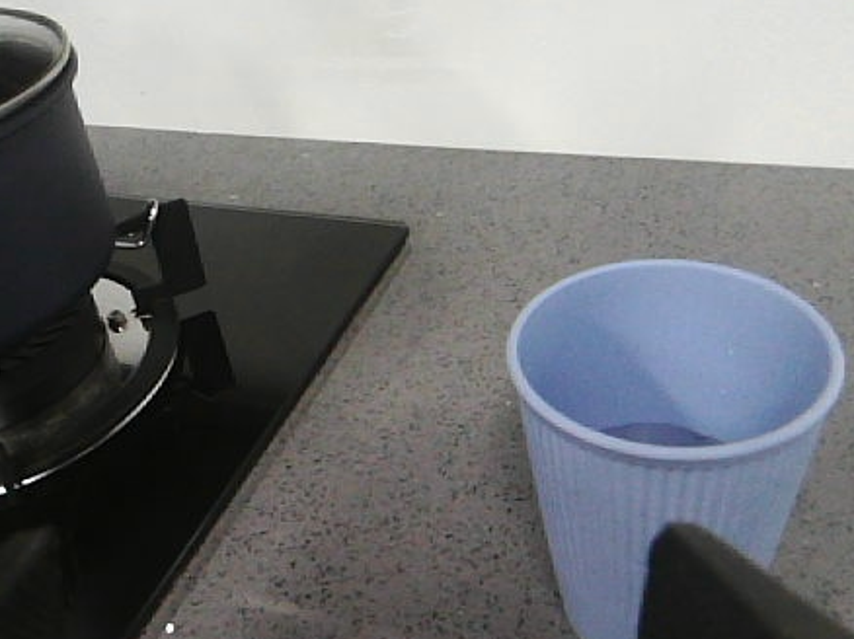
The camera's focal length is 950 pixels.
Along the approach direction, how far is the light blue ribbed cup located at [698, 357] past the fingertips? In centimetres, please.
Answer:
17.2 cm
Is the light blue ribbed cup leftward or rightward of the gripper?
Answer:
right
